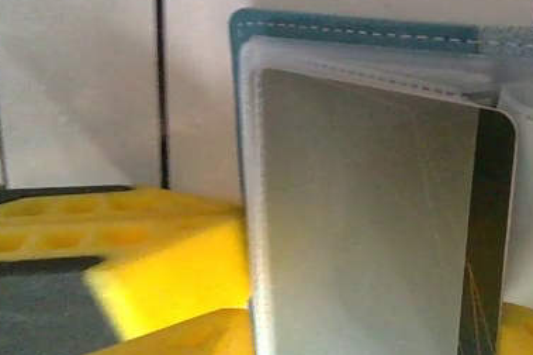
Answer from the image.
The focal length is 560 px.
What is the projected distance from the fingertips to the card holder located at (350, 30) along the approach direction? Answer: Roughly 1.6 in ahead of the tips.
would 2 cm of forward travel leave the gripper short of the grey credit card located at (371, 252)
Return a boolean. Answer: False
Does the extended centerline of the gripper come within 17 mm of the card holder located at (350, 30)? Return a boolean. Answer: False
